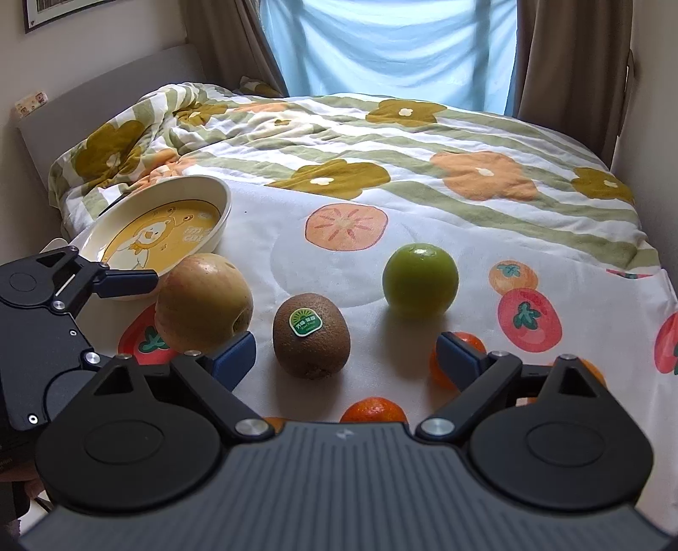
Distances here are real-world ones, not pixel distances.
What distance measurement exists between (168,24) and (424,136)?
152.7 cm

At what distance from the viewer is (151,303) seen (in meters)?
0.251

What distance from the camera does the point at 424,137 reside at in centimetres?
88.6

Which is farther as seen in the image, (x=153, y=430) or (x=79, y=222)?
(x=79, y=222)

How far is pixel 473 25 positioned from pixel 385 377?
4.922ft

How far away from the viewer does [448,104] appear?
132.8 centimetres

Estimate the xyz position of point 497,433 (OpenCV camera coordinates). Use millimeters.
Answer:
(31, 35, 51)

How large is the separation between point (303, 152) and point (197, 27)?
4.231ft

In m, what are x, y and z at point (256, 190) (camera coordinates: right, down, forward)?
(-0.108, -0.088, 0.380)

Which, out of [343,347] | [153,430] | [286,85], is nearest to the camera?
[153,430]

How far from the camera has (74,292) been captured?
12.3 cm

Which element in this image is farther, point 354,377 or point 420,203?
point 420,203

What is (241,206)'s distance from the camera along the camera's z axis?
352 millimetres

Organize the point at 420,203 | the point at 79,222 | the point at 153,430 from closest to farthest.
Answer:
the point at 153,430 < the point at 420,203 < the point at 79,222

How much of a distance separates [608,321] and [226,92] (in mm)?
1730

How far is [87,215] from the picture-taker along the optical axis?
711 mm

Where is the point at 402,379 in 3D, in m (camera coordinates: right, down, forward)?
(0.039, 0.077, 0.193)

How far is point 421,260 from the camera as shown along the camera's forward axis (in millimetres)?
206

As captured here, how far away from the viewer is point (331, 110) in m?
1.114

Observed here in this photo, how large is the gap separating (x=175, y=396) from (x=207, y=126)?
123.7 cm

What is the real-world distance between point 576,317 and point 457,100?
140.1 cm

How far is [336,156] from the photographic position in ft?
2.817

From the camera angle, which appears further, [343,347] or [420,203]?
[420,203]
